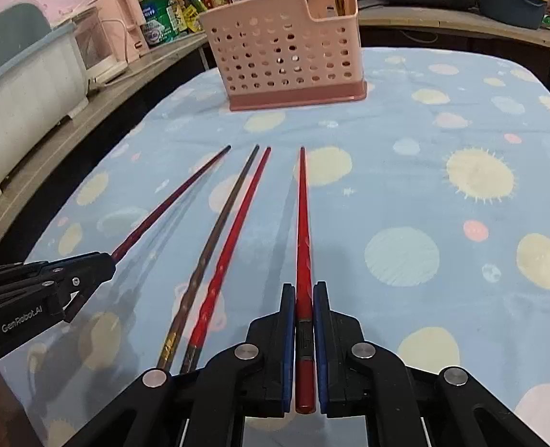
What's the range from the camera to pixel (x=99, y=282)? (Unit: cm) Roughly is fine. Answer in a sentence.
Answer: The distance from the camera to pixel (x=99, y=282) comes out to 17 cm.
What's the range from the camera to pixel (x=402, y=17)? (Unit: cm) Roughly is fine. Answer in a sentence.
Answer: The distance from the camera to pixel (x=402, y=17) comes out to 52 cm.
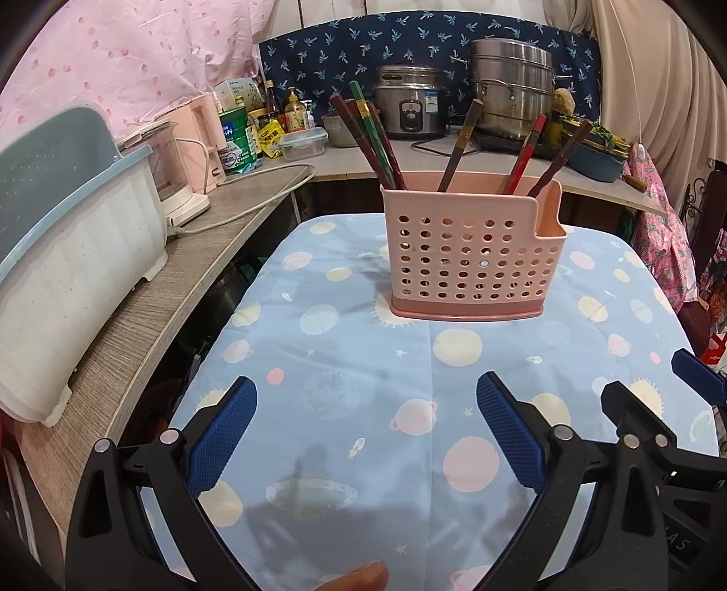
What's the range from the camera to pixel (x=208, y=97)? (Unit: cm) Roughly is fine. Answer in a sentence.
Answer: The distance from the camera to pixel (x=208, y=97) comes out to 43 cm.
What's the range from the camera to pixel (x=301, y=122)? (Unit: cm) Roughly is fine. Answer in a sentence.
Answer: The distance from the camera to pixel (x=301, y=122) comes out to 87 cm.
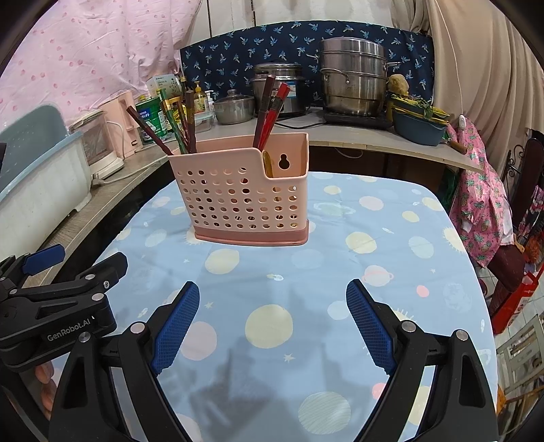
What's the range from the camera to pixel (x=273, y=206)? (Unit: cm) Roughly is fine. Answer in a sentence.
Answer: The distance from the camera to pixel (x=273, y=206) comes out to 27 cm.
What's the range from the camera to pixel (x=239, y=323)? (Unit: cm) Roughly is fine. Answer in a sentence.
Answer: The distance from the camera to pixel (x=239, y=323) comes out to 22 cm.
